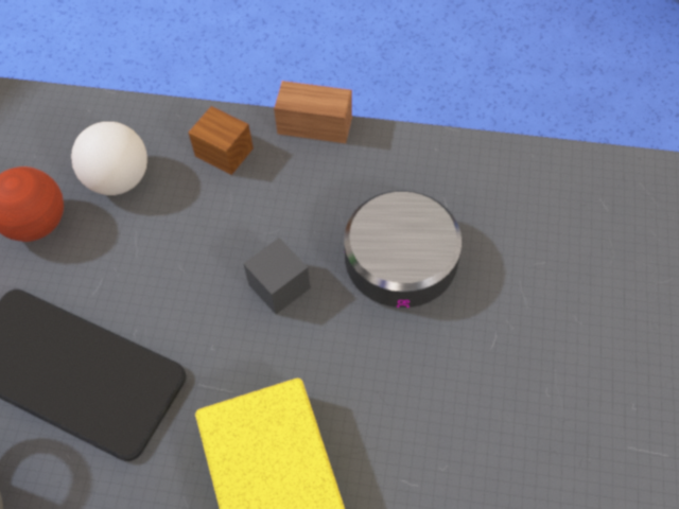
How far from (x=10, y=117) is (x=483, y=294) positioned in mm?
423

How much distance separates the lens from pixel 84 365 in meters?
0.599

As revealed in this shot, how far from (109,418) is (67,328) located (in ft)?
0.258

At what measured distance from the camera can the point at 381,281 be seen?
1.960 feet

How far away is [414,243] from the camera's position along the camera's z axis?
61.1 cm

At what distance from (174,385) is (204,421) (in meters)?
0.051

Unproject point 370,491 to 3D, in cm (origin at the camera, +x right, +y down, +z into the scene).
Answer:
(2.1, 15.5, 55.8)

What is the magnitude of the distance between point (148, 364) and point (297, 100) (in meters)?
0.238

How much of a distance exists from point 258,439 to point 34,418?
0.544 feet

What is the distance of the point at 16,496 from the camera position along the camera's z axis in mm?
562

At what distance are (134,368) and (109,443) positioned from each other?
5.5 centimetres

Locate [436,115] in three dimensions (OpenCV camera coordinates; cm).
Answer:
(21.5, -30.9, 188.9)

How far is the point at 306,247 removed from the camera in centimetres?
65.2

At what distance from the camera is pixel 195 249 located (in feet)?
2.142

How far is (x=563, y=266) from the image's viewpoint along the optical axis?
2.093 ft

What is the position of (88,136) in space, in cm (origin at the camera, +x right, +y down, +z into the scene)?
(-18.9, -8.9, 64.0)

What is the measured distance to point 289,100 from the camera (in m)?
0.679

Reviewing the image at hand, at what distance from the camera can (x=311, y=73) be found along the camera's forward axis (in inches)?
77.08
